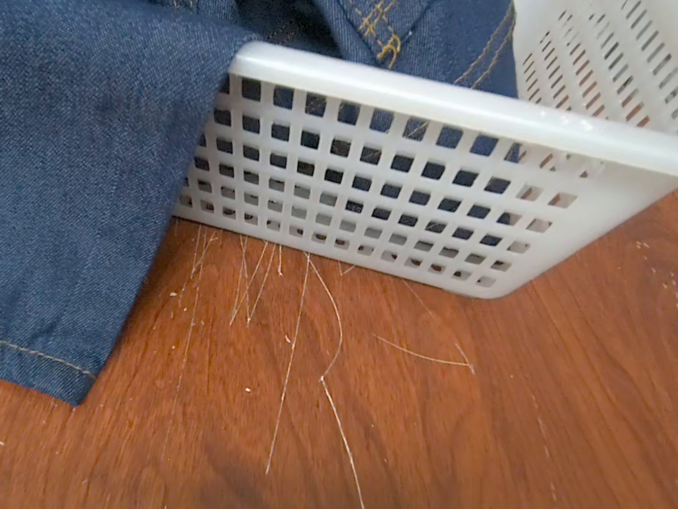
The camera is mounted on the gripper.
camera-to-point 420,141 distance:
16.0 cm
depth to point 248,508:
15.7 cm
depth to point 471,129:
14.1 cm
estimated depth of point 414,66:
18.5 cm
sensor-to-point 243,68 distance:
13.7 cm
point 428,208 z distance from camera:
18.8 cm
